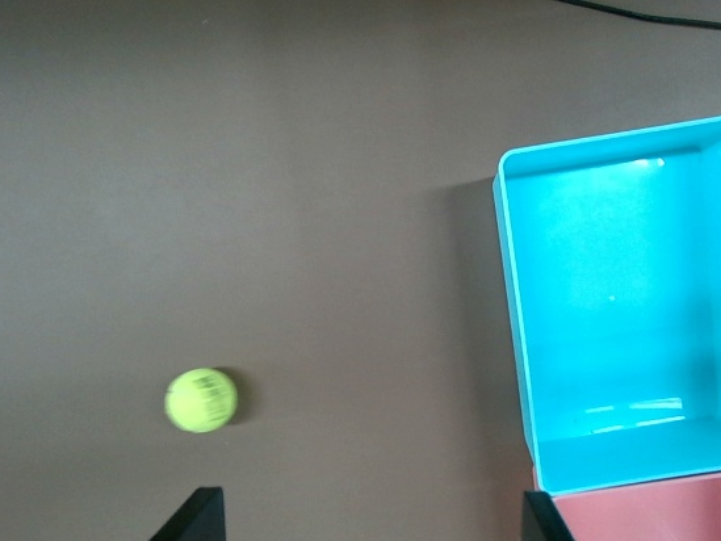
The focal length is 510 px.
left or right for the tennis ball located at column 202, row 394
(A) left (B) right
A
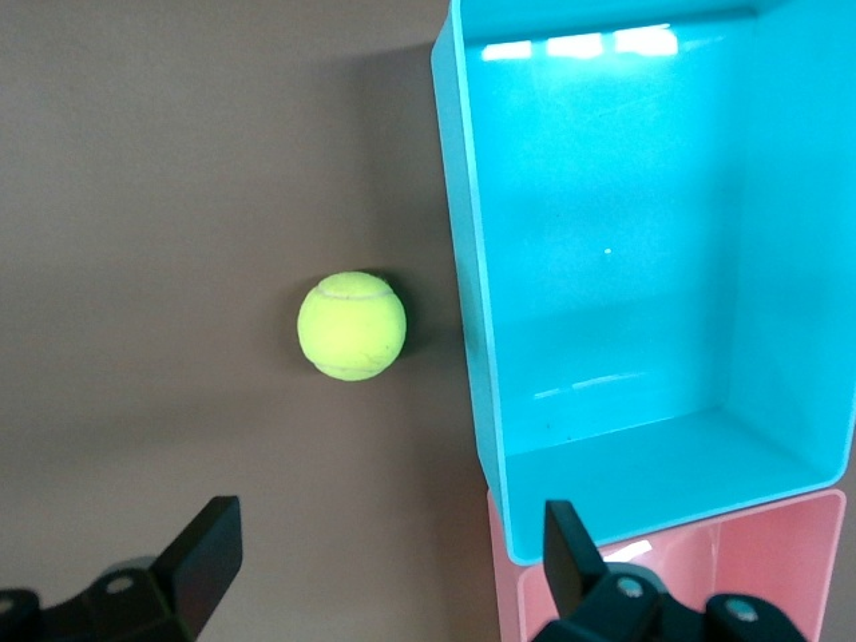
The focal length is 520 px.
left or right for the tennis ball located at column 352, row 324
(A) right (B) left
B
